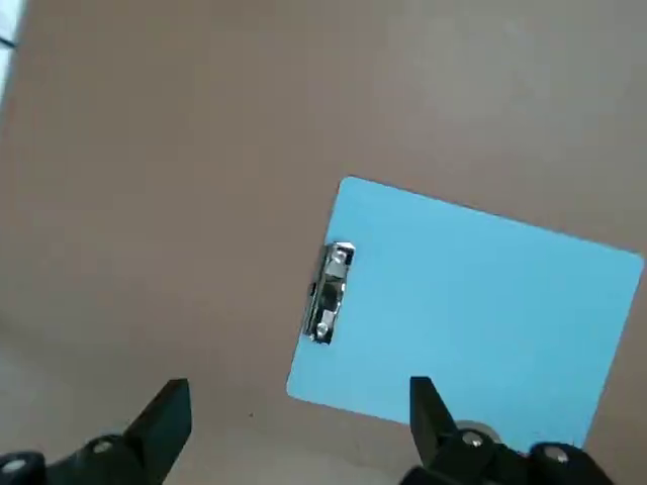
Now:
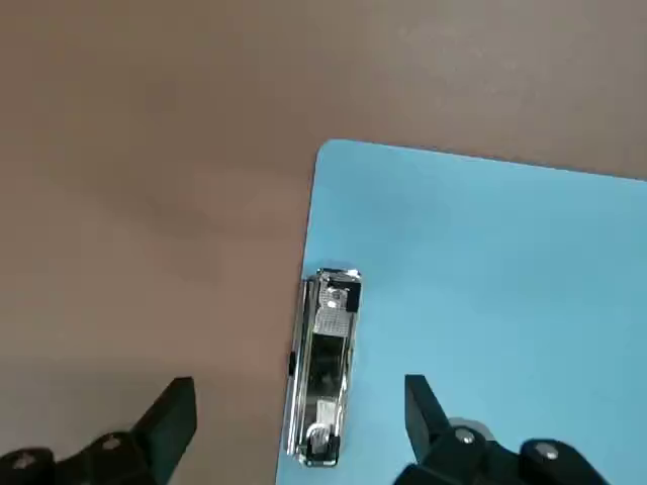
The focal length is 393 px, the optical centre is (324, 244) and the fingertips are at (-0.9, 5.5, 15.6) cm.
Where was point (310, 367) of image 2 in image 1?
[322, 291]
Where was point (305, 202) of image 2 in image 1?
[331, 202]
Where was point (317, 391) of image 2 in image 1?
[324, 305]
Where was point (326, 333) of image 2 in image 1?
[333, 275]
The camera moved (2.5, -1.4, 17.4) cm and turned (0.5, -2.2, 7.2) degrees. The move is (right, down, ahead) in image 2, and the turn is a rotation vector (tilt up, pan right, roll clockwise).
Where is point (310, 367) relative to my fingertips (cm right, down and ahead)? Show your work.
Match in image 1: (322, 291)
Lens distortion: small
Corrected for the turn = (322, 291) rotated by (-0.5, 2.2, -7.2) degrees = (343, 293)
Parallax in y = 293 − 367 = -74 px
Pixels from centre = 293 − 244 = 49 px
Depth = (focal length × move down − pixels from centre × move ahead) ÷ parallax = (393 × (-1.4) − 49 × 17.4) ÷ (-74) = (-550.2 − 852.6) ÷ (-74) = -1402.8 ÷ (-74) = 19.0 cm
Right of the camera = (x − centre x) × depth ÷ focal length = (310 − 324) × 19.0 ÷ 393 = -0.7 cm
Down from the camera = (y − centre y) × depth ÷ focal length = (367 − 244) × 19.0 ÷ 393 = 5.9 cm
From the fingertips = (right, down, depth) − fingertips = (-0.7, 5.9, 19.0) − (-0.9, 5.5, 15.6) = (0.2, 0.4, 3.4) cm
Between the fingers? no
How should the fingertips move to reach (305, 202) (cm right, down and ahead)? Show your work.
Match in image 1: (331, 202)
Lens distortion: small
Corrected for the turn = (331, 202) rotated by (-0.5, 2.2, -7.2) degrees = (341, 204)
Parallax in x = 341 − 305 = 36 px
Pixels from centre = 341 − 324 = 17 px
Depth = (focal length × move right − pixels from centre × move ahead) ÷ parallax = (393 × 2.5 − 17 × 17.4) ÷ 36 = (982.5 − 295.8) ÷ 36 = 686.7 ÷ 36 = 19.1 cm
Right of the camera = (x − centre x) × depth ÷ focal length = (305 − 324) × 19.1 ÷ 393 = -0.9 cm
Down from the camera = (y − centre y) × depth ÷ focal length = (202 − 244) × 19.1 ÷ 393 = -2.0 cm
From the fingertips = (right, down, depth) − fingertips = (-0.9, -2.0, 19.1) − (-0.9, 5.5, 15.6) = (0.0, -7.5, 3.5) cm
Between the fingers? no
